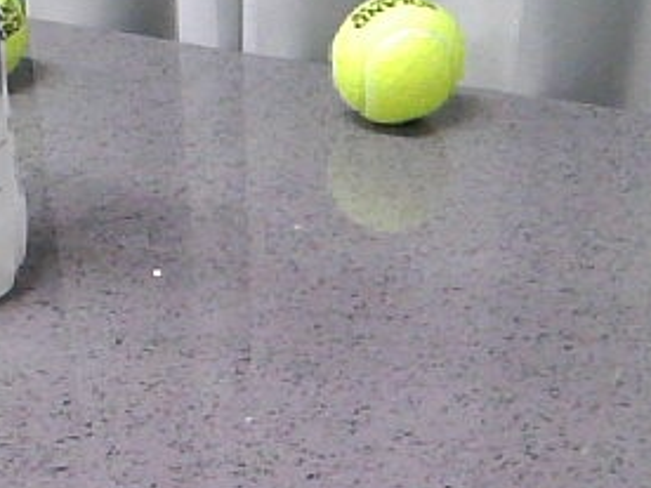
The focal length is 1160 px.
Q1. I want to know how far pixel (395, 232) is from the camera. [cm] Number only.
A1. 53.4

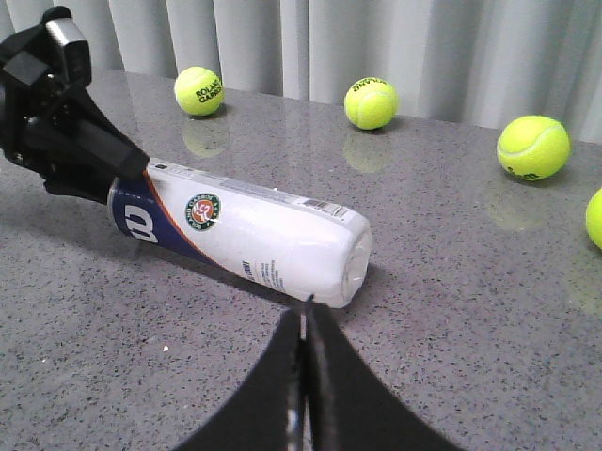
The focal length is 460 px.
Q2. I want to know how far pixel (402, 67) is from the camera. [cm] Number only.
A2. 63.9

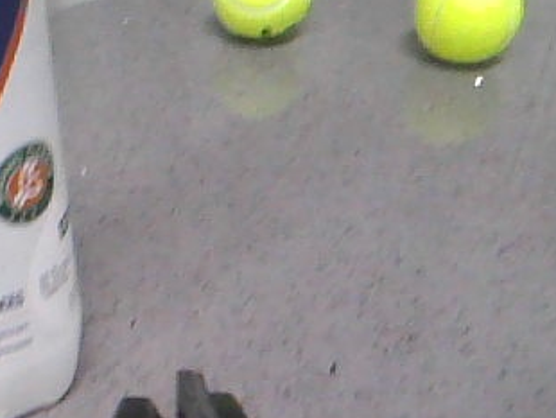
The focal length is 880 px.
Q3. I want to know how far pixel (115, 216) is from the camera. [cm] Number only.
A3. 45.0

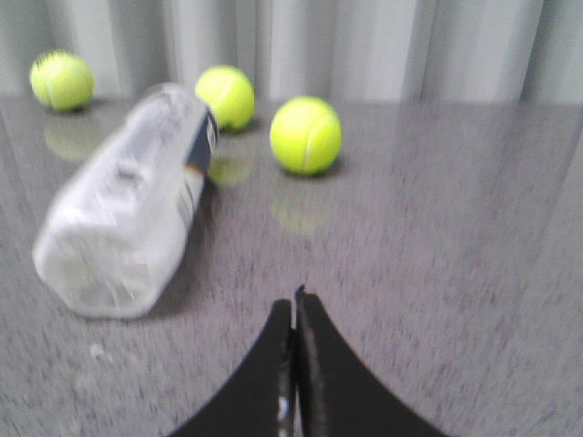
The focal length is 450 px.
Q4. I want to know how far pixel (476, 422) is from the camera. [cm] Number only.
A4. 21.0

